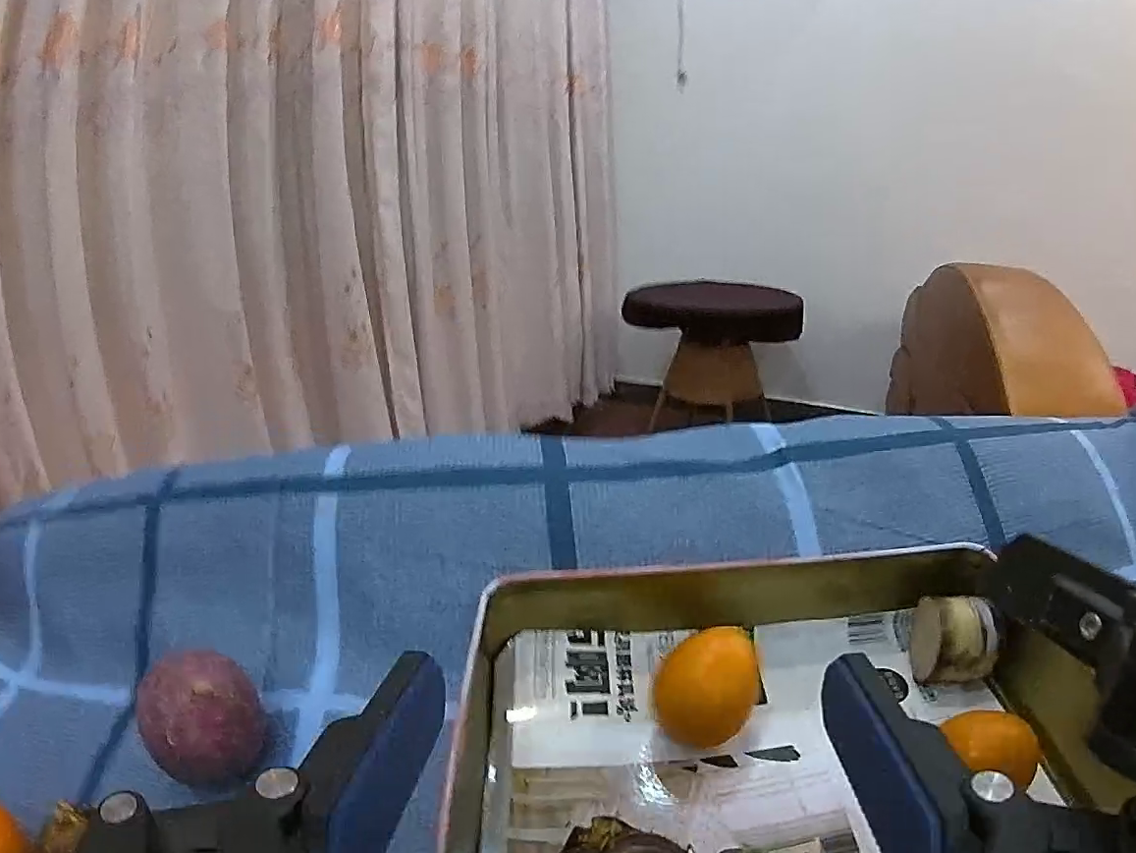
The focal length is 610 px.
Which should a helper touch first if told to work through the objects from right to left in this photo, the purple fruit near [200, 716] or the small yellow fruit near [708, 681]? the small yellow fruit
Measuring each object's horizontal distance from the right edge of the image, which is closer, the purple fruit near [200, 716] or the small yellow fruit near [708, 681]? the small yellow fruit
